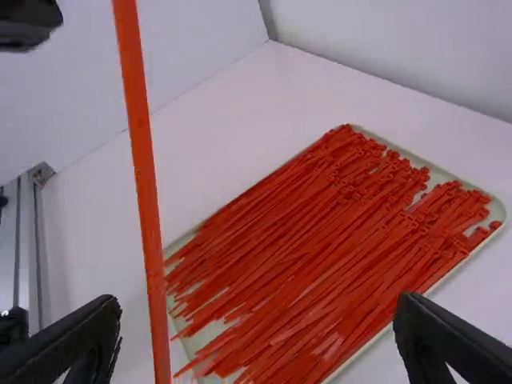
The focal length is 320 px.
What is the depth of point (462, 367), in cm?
6.5
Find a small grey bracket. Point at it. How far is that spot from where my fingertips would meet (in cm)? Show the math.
Where the fingertips would meet: at (259, 310), depth ≈ 9.5 cm
Small grey bracket: at (42, 172), depth ≈ 68.6 cm
Forward = object depth - fingertip depth = 68.6 - 9.5 = 59.1 cm
Right of the fingertips ≈ -47.6 cm
Down from the fingertips ≈ -8.6 cm
Straight-line distance = √(forward² + right² + down²) = √(59.1² + (-47.6)² + (-8.6)²) = 76.4 cm
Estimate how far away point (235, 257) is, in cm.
40.2
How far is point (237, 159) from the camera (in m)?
0.538
